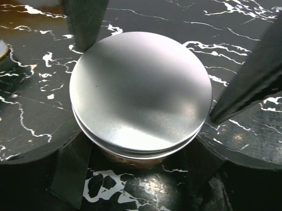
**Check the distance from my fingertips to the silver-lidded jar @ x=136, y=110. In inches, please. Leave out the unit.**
2.5

